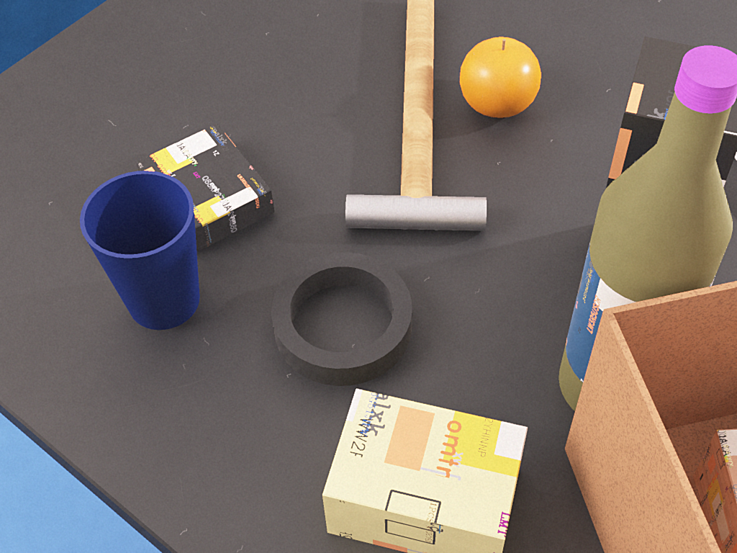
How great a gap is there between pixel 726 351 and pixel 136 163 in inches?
19.77

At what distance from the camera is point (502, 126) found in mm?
909

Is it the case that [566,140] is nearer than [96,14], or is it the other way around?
[566,140]

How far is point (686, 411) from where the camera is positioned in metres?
0.715

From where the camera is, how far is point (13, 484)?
1.645 meters

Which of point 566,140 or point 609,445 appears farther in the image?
point 566,140

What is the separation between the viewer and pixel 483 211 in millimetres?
822

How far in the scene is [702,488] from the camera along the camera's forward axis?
69.1 cm

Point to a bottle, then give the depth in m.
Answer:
(660, 212), 0.571 m

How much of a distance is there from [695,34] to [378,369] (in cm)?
46.6

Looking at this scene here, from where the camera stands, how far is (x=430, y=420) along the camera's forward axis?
0.675m

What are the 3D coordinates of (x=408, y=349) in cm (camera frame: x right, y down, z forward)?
(2.9, 5.4, 77.7)

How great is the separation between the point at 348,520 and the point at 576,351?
186 millimetres

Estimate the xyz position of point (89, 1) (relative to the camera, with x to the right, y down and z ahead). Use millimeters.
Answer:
(-521, -513, 1969)

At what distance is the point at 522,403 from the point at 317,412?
0.478ft

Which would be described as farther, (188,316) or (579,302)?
(188,316)

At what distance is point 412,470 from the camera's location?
0.655 meters

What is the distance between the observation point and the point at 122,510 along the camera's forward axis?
711mm
